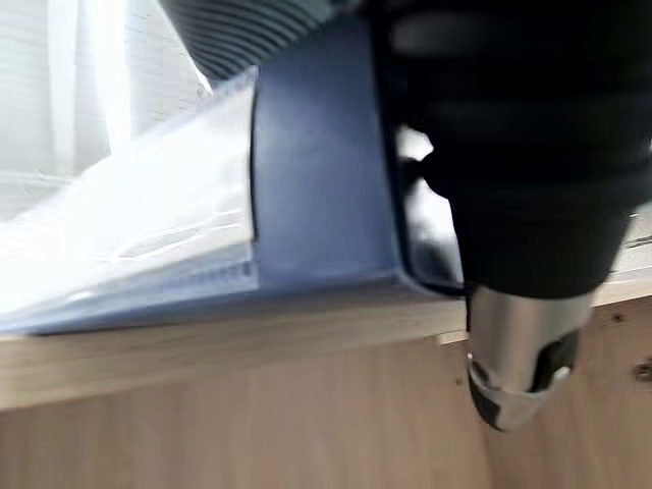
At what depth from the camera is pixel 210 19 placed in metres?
0.076

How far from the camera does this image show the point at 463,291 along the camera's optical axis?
0.257ft

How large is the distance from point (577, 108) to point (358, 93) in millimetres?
34

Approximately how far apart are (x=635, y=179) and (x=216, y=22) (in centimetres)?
9.2

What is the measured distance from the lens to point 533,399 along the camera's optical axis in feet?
0.275

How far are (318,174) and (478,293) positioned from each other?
1.72 inches

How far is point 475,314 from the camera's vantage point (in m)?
0.075

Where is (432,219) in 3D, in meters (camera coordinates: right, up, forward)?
(0.022, 0.009, 0.070)

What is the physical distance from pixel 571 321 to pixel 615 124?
40 millimetres

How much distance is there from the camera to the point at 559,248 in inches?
2.43

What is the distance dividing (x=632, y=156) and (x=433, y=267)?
0.125 feet

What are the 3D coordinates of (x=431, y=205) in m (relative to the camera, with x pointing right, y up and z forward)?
(0.022, 0.012, 0.070)

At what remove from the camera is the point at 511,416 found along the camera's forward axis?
0.090 meters

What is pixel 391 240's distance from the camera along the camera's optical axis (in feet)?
0.213

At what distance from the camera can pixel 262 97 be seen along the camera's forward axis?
6.3 cm

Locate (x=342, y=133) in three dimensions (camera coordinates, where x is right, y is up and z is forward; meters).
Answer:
(0.002, 0.024, 0.060)

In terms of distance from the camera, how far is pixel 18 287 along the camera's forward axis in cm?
11.6
